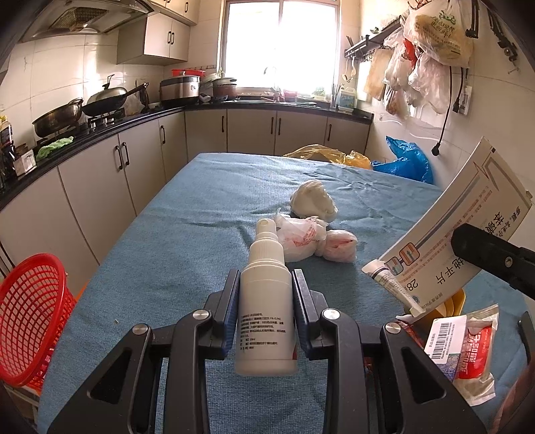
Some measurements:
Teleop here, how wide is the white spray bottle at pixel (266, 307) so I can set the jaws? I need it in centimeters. Best guess: 3 cm.
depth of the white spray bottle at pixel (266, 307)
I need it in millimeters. The camera is 90 mm from the white spray bottle at pixel (266, 307).
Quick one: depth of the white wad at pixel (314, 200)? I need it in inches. It's 9 in away.
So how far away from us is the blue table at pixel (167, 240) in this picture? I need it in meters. About 0.22 m.
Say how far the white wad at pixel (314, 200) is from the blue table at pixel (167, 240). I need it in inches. Roughly 7 in.
